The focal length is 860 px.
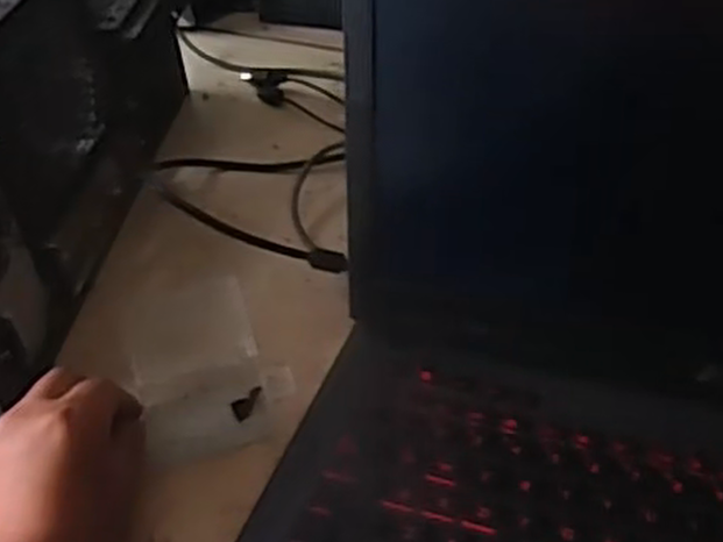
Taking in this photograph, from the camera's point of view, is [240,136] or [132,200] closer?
[132,200]

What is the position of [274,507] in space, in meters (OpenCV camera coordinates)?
(-0.039, 0.108, 0.397)

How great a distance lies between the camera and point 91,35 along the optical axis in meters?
0.58

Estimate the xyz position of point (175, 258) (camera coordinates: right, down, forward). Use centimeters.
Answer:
(-12.4, -0.8, 60.4)

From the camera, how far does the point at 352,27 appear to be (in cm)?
39.7

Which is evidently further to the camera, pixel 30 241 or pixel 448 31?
pixel 448 31

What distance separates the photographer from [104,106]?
60.1cm

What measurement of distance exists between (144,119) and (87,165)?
0.357ft

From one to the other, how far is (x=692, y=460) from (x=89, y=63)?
0.43m

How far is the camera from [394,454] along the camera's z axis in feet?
1.35

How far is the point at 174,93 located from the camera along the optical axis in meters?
0.75

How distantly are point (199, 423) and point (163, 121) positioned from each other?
0.33 meters

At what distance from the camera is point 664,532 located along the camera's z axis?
35.9cm

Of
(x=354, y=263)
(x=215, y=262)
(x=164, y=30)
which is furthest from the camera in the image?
(x=164, y=30)

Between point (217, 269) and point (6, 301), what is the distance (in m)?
0.14

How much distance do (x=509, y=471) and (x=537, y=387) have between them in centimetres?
5.4

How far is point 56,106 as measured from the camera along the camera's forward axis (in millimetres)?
539

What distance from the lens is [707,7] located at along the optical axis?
0.69m

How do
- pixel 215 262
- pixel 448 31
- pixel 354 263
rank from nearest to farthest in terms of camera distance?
pixel 354 263
pixel 215 262
pixel 448 31

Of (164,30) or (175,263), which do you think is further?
(164,30)

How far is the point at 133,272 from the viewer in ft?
1.95

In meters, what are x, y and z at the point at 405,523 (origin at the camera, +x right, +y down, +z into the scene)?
(0.020, 0.114, 0.383)

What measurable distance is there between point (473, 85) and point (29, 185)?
0.41 meters
